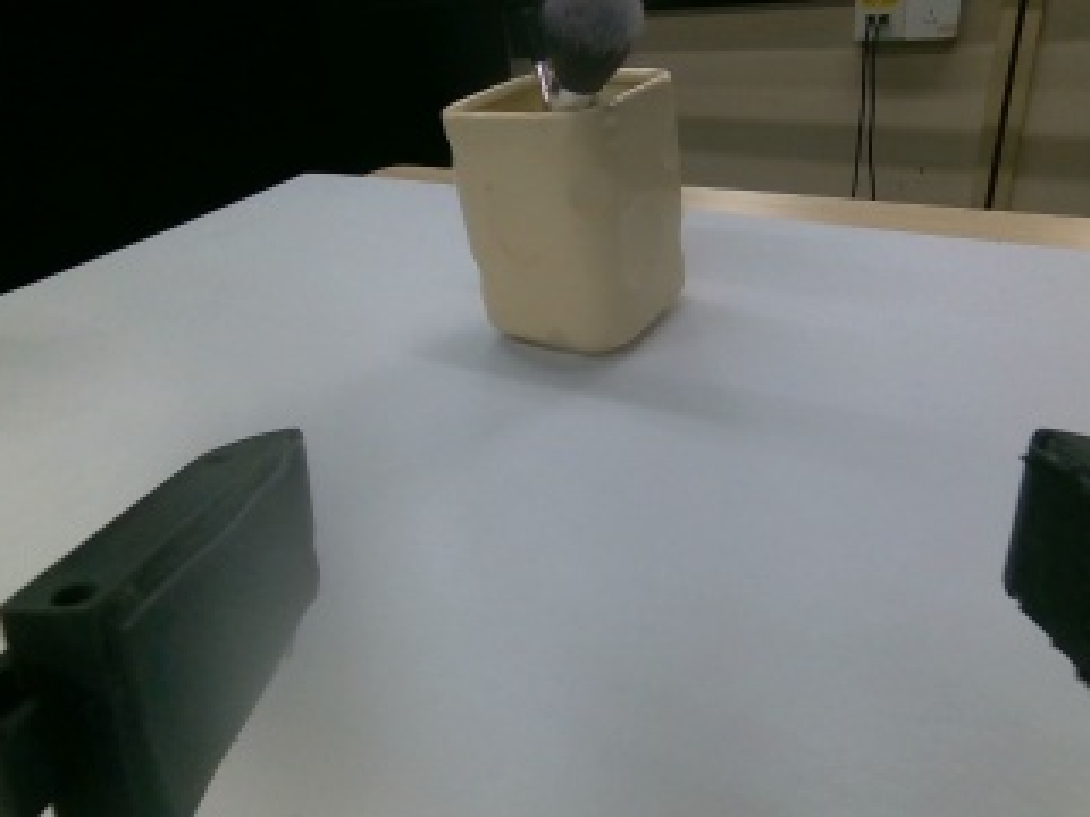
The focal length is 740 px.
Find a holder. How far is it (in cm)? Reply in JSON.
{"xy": [570, 205], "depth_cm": 29.2}
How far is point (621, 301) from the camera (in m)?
0.32
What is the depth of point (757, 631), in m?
0.20
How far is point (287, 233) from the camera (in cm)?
55.5
